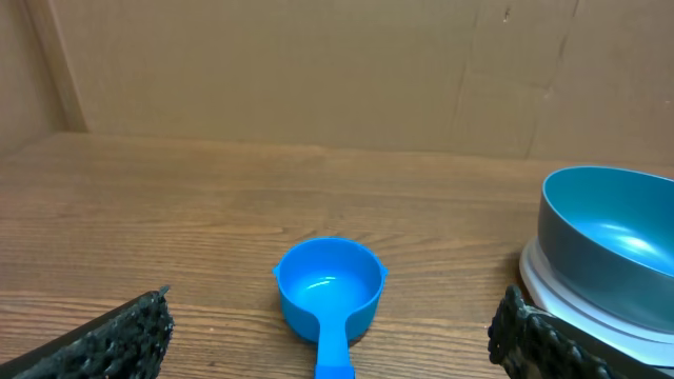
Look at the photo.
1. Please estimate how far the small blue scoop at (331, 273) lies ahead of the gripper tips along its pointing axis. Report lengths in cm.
18.3 cm
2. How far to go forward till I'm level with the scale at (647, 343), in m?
0.109 m
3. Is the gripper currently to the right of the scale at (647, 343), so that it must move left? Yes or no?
no
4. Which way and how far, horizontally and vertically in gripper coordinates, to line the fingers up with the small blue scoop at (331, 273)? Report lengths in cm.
left 0.6 cm and down 13.9 cm
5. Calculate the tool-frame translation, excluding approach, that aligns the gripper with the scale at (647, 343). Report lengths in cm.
right 23.4 cm and down 14.5 cm
